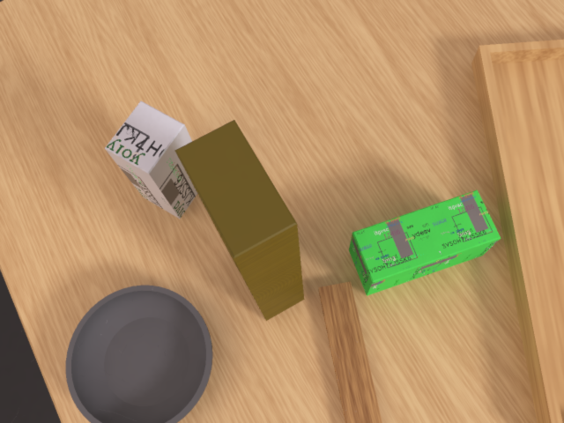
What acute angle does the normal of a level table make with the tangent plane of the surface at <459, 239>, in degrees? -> 90°
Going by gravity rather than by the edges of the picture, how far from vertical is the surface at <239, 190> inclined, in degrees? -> 90°
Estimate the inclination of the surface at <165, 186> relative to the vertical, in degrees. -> 0°
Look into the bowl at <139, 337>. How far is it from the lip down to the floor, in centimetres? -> 2cm
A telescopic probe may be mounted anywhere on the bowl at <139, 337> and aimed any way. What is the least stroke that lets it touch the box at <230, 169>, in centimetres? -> 4cm
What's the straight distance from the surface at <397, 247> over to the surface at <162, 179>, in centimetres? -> 16cm
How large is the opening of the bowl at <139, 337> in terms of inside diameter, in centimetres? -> 9cm
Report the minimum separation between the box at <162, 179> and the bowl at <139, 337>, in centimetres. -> 6cm
